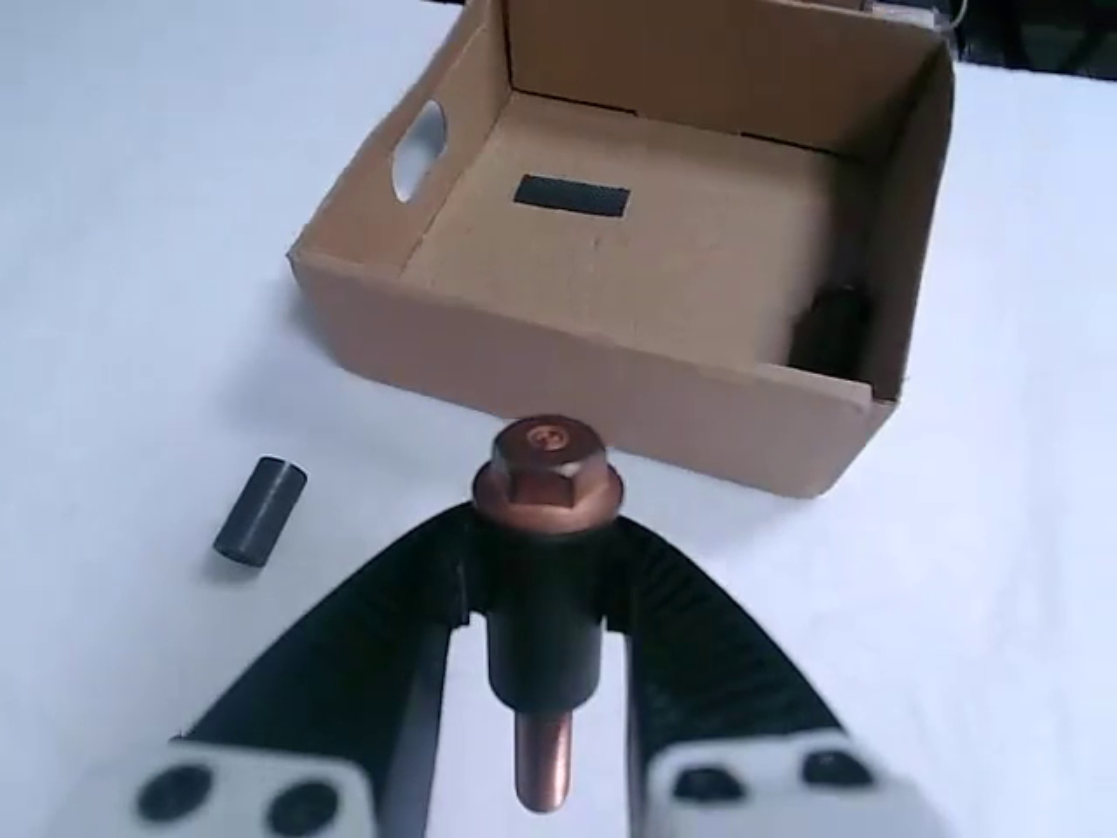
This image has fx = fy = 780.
the loose sleeve near (255, 510) span across (cm) = 1.7
the sleeved bolt near (550, 473)/the box near (576, 374) closer to camera = sleeved bolt
length estimate for the loose sleeve near (255, 510) (cm) = 3.6
